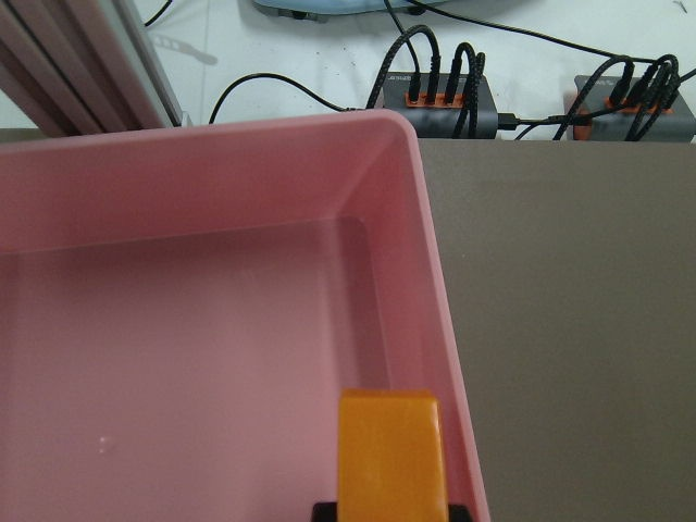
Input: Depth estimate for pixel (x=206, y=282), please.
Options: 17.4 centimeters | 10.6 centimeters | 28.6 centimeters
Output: 28.6 centimeters
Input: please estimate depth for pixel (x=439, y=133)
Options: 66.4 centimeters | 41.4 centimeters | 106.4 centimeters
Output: 41.4 centimeters
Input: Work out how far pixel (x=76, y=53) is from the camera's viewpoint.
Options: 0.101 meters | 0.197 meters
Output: 0.197 meters
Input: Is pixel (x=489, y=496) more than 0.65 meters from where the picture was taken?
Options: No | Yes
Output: No
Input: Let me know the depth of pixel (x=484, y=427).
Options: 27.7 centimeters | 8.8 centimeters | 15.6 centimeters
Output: 27.7 centimeters
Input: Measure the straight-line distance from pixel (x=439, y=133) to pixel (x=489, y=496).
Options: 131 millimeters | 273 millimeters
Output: 273 millimeters
